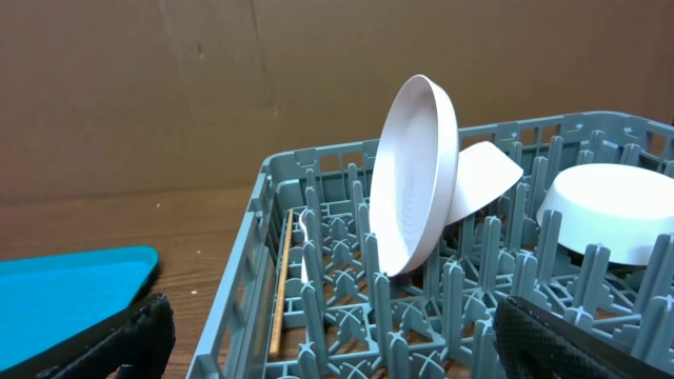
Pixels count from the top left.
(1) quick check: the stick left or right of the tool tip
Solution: I'm going with left.
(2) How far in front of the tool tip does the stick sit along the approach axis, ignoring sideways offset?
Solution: About 12.1cm.
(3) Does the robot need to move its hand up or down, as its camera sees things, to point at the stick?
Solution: Down, as the camera sees it.
